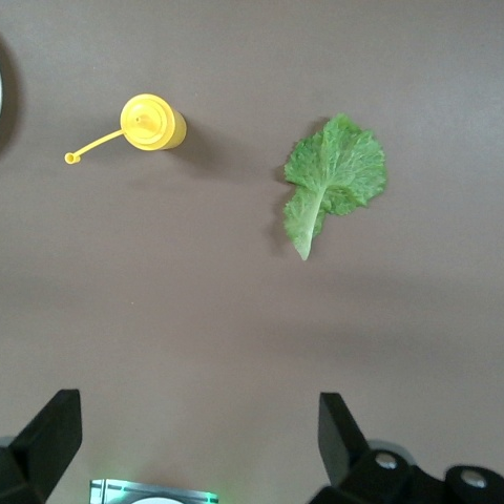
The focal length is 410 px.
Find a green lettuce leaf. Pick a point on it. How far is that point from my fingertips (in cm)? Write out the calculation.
Where the fingertips would meet: pixel (203, 402), depth: about 16.4 cm
Green lettuce leaf: pixel (336, 168), depth: about 48.6 cm
Ahead = object depth - fingertip depth = 48.6 - 16.4 = 32.2 cm
Right of the fingertips: about 13.8 cm
Down from the fingertips: about -16.2 cm
Total distance = sqrt(ahead^2 + right^2 + down^2) = sqrt(32.2^2 + 13.8^2 + (-16.2)^2) = 38.6 cm
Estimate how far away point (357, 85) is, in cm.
48.1
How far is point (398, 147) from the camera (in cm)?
50.0
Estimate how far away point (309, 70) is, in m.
0.477
